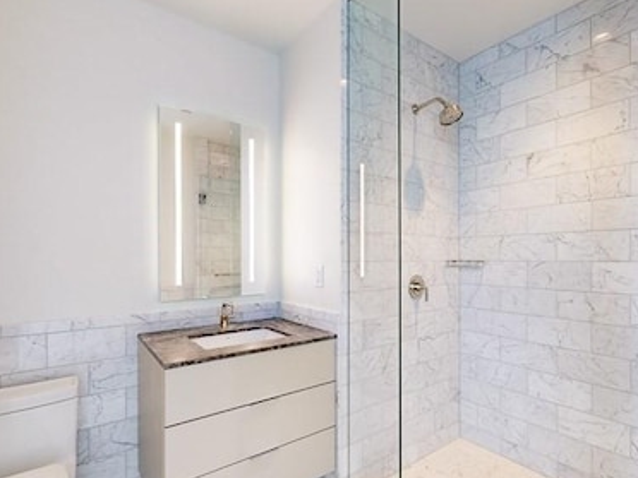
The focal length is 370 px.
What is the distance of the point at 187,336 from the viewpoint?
1732mm

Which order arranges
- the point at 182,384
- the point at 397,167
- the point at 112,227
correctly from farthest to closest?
the point at 397,167 → the point at 112,227 → the point at 182,384

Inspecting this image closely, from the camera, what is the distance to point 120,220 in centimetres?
172

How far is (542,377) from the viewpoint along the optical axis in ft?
6.81

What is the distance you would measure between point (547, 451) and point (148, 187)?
256 centimetres

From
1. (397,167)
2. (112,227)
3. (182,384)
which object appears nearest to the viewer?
(182,384)

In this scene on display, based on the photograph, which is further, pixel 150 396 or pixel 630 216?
pixel 630 216

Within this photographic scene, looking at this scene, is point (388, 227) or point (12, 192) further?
point (388, 227)

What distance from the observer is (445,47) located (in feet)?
7.80

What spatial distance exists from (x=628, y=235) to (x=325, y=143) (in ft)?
4.95

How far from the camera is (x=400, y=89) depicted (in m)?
2.05

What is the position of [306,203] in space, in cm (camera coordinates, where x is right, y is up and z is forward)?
(-8, 19, 205)

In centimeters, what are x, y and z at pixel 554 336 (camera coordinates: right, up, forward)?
(127, -55, 205)

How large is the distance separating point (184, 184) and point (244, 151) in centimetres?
42

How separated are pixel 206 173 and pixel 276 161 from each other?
458 millimetres

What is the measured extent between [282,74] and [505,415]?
246cm

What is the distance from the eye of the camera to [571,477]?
1.91m

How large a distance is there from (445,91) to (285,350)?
6.21 feet

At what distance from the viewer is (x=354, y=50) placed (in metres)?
1.93

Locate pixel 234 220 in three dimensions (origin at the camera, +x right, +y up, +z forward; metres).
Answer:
(-0.50, 0.10, 2.09)

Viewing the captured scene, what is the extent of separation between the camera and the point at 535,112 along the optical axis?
7.15 ft

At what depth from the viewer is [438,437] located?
89.1 inches

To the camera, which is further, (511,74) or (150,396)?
(511,74)
